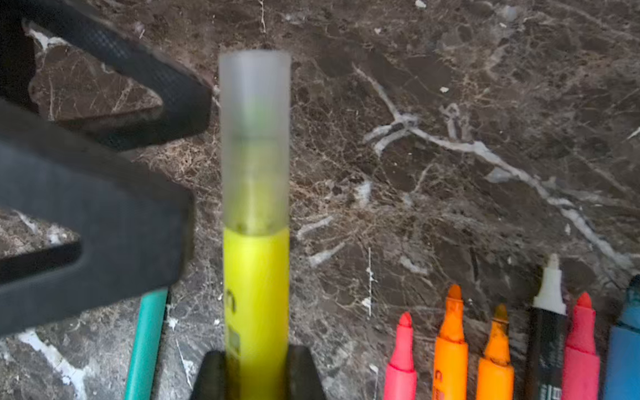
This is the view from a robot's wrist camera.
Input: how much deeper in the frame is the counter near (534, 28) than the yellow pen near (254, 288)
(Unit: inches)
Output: approx. 6.3 in
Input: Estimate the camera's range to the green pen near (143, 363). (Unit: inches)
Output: approx. 8.4 in
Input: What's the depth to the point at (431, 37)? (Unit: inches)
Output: approx. 9.5 in
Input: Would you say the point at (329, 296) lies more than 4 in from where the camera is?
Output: yes
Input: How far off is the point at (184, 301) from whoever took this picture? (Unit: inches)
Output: approx. 9.0 in
